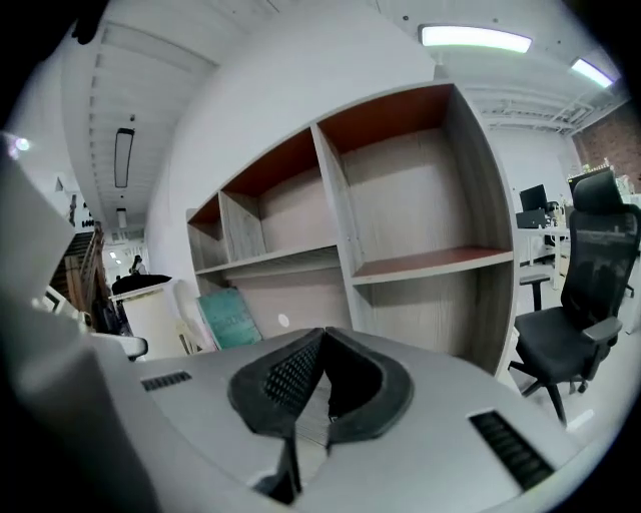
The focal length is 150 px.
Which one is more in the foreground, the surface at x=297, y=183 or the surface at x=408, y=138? The surface at x=408, y=138.
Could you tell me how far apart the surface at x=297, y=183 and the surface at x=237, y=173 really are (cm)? 16.0cm.
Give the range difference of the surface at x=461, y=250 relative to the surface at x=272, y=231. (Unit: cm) -24.0cm.
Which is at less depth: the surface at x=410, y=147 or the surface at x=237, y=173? The surface at x=410, y=147.
